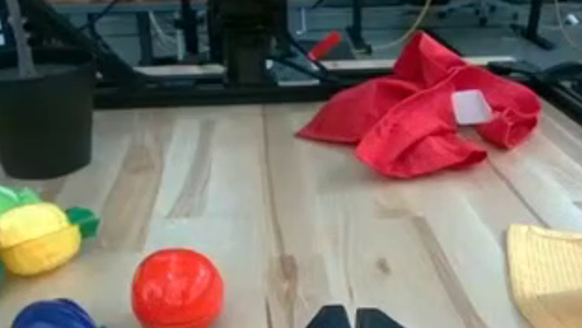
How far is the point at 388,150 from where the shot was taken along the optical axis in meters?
0.559

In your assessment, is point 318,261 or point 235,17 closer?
point 318,261

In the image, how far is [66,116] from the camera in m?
0.549

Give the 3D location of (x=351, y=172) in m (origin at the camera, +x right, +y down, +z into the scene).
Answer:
(0.056, 0.009, 0.566)

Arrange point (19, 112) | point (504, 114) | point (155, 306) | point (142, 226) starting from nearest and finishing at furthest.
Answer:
1. point (155, 306)
2. point (142, 226)
3. point (19, 112)
4. point (504, 114)

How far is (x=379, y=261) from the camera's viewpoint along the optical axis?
42.8 centimetres

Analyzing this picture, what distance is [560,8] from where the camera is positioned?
15.896 feet

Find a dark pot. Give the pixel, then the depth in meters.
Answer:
[28,109], 0.526 meters

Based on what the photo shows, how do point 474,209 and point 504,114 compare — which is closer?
point 474,209

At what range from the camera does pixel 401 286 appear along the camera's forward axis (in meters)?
0.401

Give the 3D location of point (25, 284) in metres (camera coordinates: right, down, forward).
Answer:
(-0.180, 0.082, 0.410)

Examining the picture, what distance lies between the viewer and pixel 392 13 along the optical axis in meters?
4.779

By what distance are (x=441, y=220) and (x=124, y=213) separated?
25.7 centimetres

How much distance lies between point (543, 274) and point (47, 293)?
332mm

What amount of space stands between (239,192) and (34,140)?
18.6 cm

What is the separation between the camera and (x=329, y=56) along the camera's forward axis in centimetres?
94.3

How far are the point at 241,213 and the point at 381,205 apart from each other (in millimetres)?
116

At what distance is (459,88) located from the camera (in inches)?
26.06
